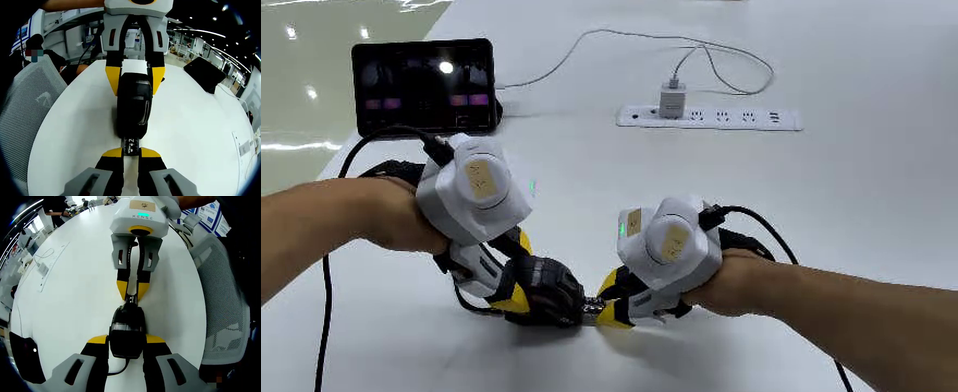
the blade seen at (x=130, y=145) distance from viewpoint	11.6 centimetres
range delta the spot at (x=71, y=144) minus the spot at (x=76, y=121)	-3.8 centimetres
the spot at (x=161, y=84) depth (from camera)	28.2 centimetres
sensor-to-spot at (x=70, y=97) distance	21.3 centimetres
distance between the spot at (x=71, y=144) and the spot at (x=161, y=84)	29.9 centimetres
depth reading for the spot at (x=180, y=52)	361.3 centimetres
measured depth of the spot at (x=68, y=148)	11.1 centimetres
